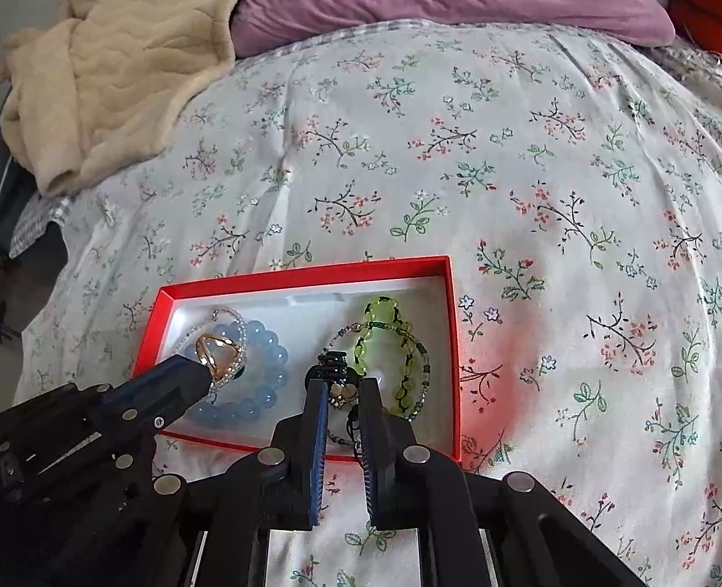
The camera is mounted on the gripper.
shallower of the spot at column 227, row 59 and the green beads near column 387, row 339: green beads near column 387, row 339
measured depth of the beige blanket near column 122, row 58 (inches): 17.0
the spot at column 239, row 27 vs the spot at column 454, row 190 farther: spot at column 239, row 27
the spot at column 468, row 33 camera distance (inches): 12.4
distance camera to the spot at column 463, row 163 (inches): 10.0
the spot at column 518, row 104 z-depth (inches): 10.3
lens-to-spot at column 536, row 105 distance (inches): 10.1
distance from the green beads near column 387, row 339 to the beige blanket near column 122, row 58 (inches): 29.6
